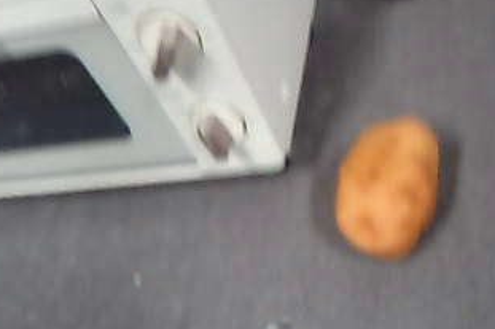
Q1. Find the distance between the round orange-brown potato and the camera.
A1. 43.2 cm

Q2. Looking at this picture, how long is the round orange-brown potato?
A2. 9.2 cm

Q3. The round orange-brown potato width?
A3. 6.1 cm

